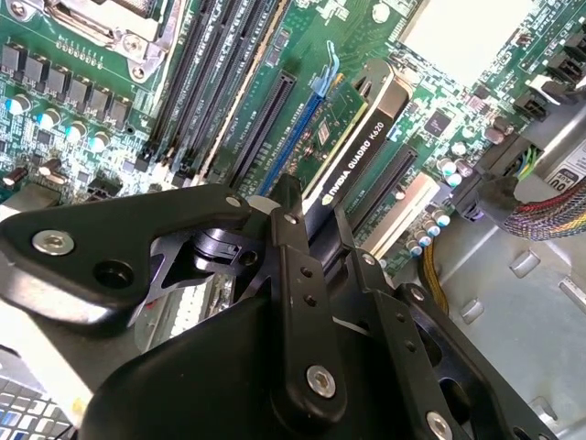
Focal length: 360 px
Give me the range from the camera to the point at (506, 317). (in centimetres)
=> Around 18.2 centimetres.
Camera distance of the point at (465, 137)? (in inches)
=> Around 8.2 inches.
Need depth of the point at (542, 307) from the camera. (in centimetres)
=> Around 16.8 centimetres.
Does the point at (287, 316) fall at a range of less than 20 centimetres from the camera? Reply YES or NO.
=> YES.
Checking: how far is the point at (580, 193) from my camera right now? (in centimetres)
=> Around 14.3 centimetres.
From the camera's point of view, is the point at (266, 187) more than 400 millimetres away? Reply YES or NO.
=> NO.
